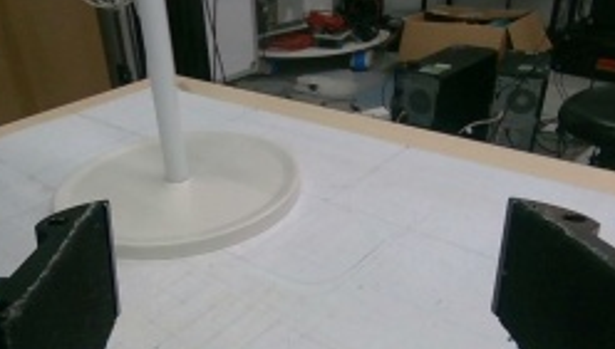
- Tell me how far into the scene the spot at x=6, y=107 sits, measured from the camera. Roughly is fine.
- About 175 cm from the camera.
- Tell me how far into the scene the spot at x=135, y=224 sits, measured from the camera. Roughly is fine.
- About 39 cm from the camera.
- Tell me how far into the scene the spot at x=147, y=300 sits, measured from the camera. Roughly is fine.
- About 33 cm from the camera.
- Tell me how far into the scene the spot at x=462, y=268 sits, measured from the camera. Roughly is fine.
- About 35 cm from the camera.
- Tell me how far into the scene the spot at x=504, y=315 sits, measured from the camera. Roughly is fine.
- About 10 cm from the camera.
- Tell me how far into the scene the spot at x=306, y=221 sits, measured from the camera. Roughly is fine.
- About 41 cm from the camera.
